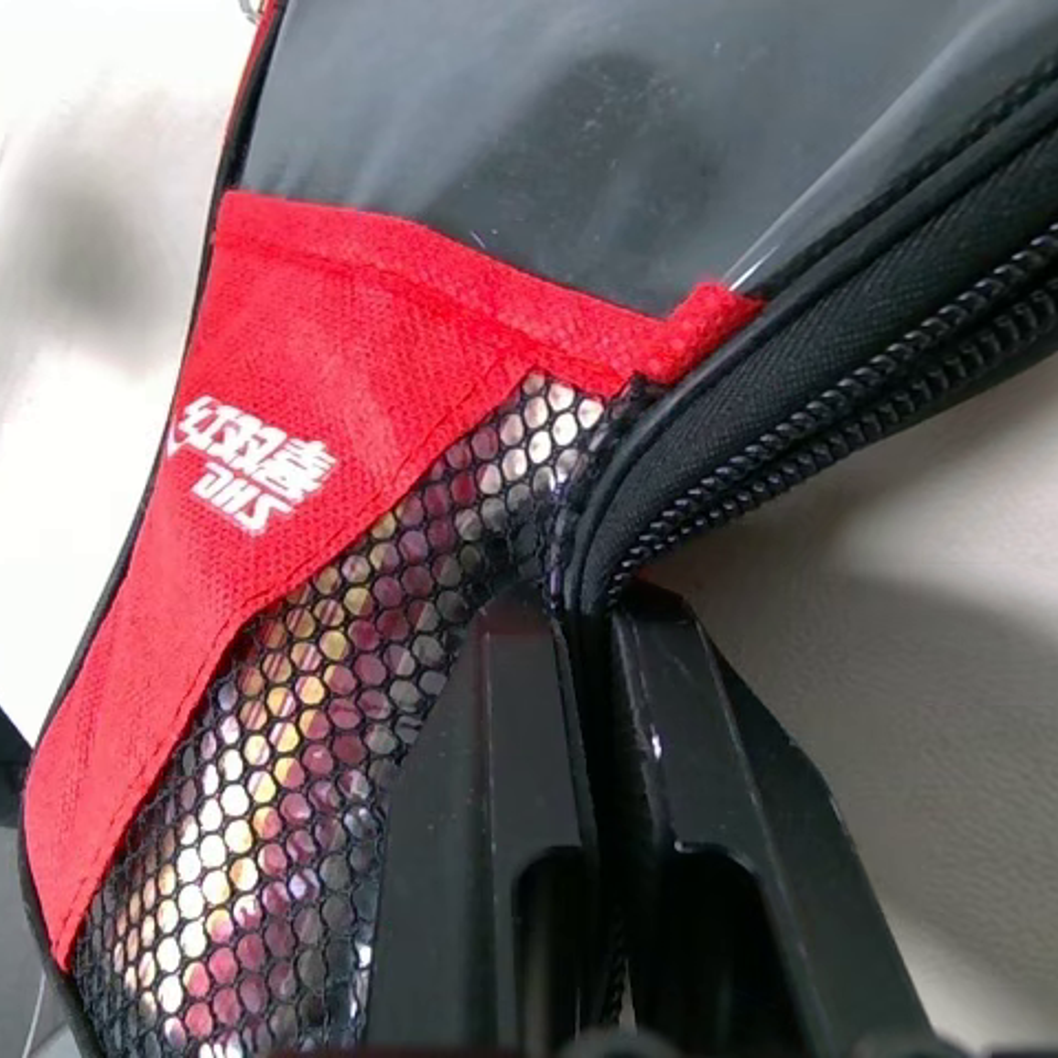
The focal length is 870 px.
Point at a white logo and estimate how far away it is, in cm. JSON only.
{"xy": [261, 472], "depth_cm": 11.5}
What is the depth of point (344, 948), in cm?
8.9
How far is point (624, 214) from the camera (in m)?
0.102
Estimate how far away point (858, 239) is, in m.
0.071
